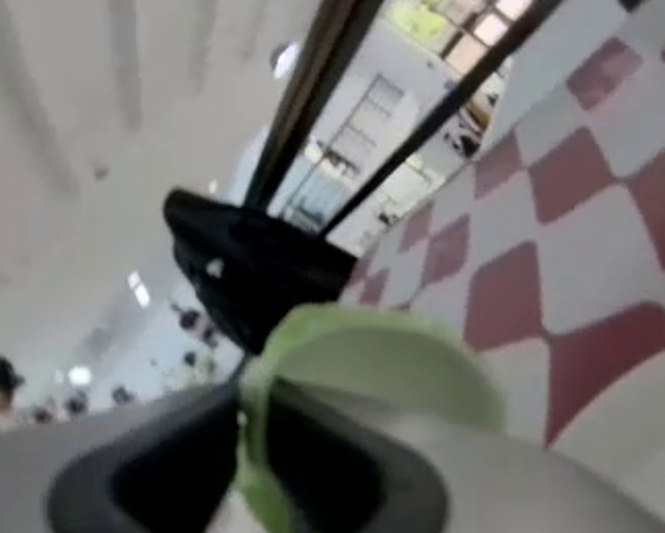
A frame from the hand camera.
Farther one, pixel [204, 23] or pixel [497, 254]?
Pixel [204, 23].
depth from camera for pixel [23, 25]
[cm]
131 cm.
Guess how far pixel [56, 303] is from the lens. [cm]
339 cm.
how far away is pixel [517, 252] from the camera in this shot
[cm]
23 cm.
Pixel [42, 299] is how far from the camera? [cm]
319 cm.
